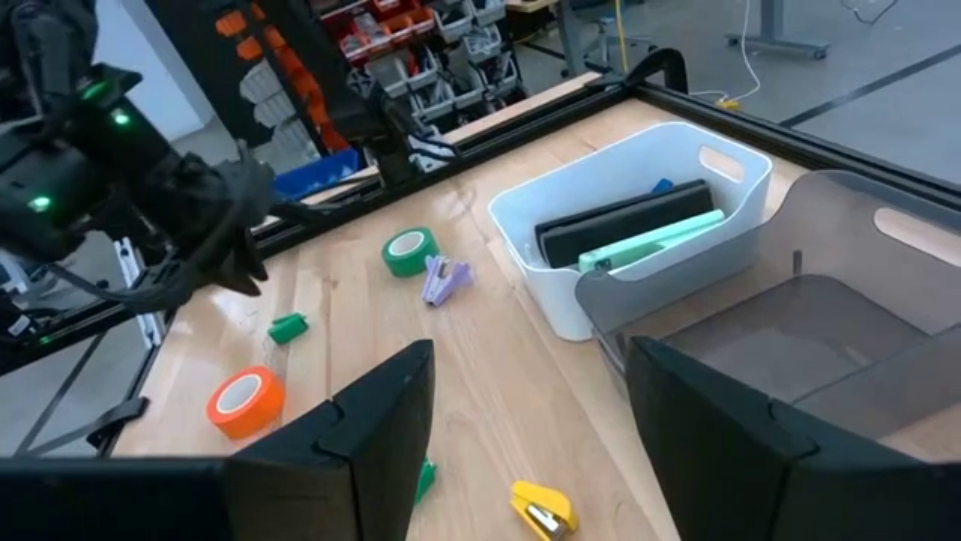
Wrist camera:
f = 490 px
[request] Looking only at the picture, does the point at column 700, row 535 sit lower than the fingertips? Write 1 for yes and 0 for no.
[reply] 1
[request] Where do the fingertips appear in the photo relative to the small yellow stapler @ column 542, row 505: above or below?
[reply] above
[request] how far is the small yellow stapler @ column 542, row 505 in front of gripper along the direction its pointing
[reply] 114 millimetres
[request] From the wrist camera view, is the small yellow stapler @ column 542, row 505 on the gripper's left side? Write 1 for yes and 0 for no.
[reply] 0
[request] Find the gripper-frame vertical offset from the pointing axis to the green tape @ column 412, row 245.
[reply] down by 105 millimetres
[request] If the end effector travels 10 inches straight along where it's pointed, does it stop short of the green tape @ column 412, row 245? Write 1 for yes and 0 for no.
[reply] 1
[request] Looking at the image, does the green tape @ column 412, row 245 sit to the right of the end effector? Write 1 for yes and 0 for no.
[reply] 0
